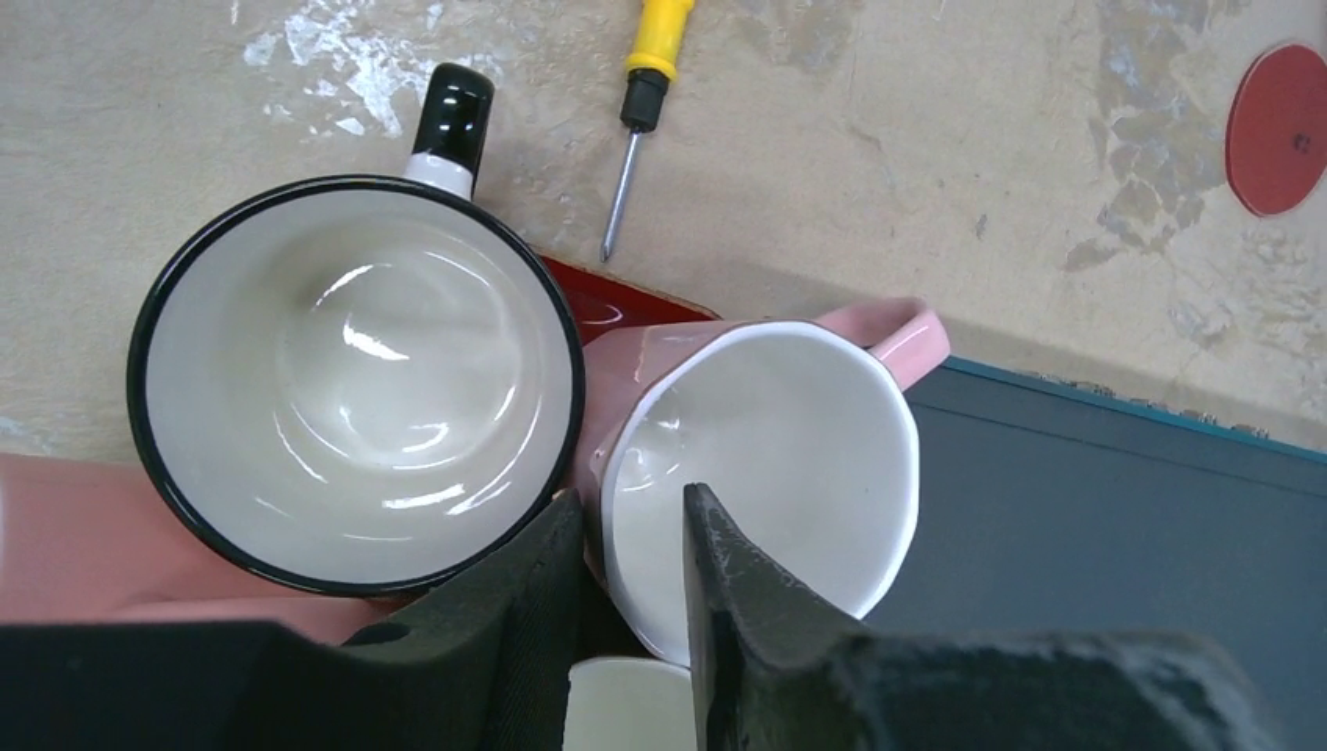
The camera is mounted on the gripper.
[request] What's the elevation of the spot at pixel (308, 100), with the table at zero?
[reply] 0.0 centimetres
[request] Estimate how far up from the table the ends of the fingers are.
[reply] 11.1 centimetres
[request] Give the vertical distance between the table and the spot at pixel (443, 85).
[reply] 8.0 centimetres
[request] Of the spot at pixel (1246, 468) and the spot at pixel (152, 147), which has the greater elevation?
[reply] the spot at pixel (1246, 468)
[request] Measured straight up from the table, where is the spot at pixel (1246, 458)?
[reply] 4.3 centimetres
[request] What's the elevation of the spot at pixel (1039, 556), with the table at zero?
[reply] 4.2 centimetres
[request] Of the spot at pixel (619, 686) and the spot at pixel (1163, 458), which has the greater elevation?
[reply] the spot at pixel (619, 686)
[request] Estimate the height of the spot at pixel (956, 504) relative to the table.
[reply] 4.3 centimetres
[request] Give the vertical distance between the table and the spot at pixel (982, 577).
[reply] 4.3 centimetres
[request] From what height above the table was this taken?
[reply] 25.1 centimetres
